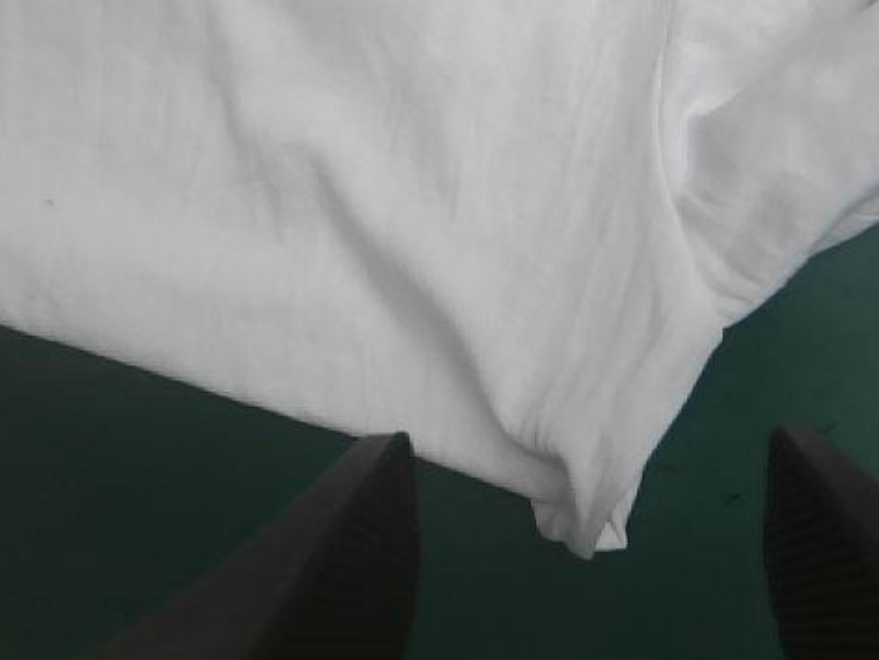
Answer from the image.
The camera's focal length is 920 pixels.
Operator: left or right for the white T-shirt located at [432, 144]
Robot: left
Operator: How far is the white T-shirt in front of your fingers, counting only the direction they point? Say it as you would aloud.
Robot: fifteen centimetres
